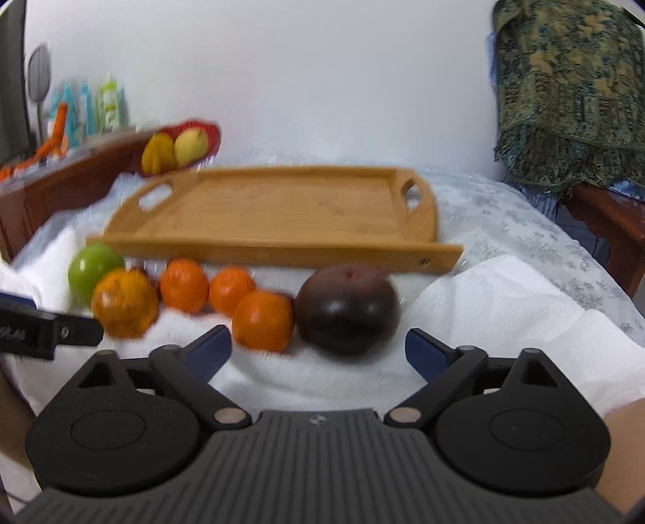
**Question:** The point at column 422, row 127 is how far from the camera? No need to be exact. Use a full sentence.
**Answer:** The distance between the camera and the point at column 422, row 127 comes out to 0.70 metres.

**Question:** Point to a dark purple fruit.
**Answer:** column 347, row 308

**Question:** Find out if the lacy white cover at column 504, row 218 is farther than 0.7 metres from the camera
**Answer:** No

